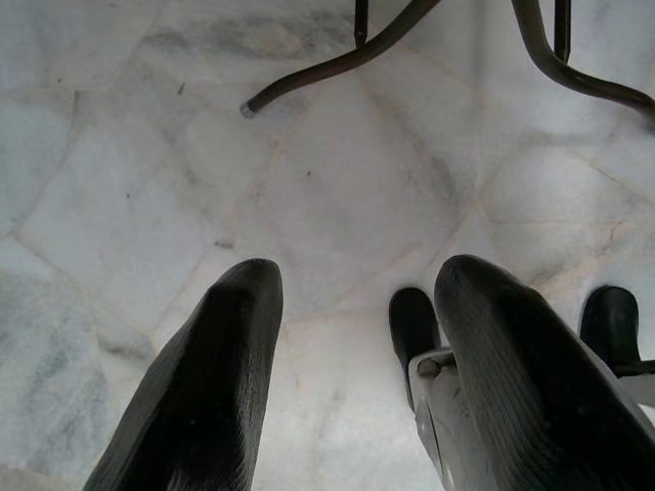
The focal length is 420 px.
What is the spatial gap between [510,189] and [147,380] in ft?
2.198

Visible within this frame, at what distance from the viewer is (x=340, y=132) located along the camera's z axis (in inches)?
26.86

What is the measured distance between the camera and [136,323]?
705 millimetres

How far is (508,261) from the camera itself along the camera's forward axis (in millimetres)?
646

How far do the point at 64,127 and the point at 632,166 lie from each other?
95.4 centimetres

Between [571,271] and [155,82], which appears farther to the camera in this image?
[155,82]

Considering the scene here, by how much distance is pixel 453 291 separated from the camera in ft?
0.306

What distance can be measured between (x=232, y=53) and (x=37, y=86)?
15.19 inches

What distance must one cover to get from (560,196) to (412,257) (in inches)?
9.64

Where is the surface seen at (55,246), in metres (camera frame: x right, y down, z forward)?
(-0.480, 0.003, 0.734)

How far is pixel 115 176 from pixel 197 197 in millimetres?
158

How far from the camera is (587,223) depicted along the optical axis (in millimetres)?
640

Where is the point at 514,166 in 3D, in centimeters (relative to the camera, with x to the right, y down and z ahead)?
(28.8, -12.2, 65.4)

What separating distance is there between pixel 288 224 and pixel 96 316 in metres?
0.365

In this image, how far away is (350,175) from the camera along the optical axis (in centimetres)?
67.7

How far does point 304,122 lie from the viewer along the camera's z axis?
690 mm

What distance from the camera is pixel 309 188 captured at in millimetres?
683

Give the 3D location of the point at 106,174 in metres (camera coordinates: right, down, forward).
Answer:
(-0.390, -0.123, 0.734)

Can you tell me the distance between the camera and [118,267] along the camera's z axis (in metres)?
0.717
